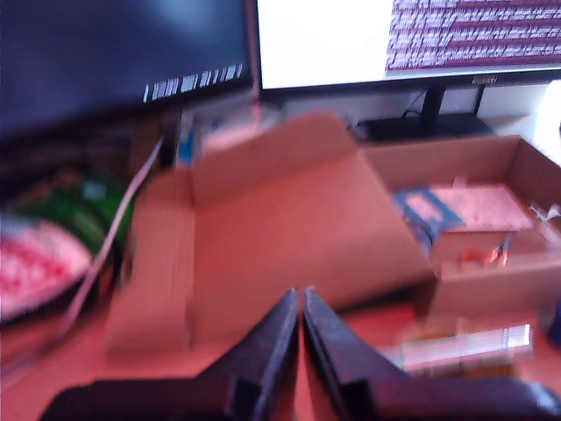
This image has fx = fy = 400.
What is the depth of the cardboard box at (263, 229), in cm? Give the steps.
Real size ≈ 24.4 cm
Endpoints: (131, 270), (386, 192)
Size in the image = √((386 − 131)² + (270 − 192)²) = 267 px
Depth = focal length × real size ÷ size in the image = 400 × 24.4 ÷ 267 = 36.6 cm
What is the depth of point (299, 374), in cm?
30.6
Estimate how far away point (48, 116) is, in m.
0.331
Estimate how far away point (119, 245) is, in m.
0.397
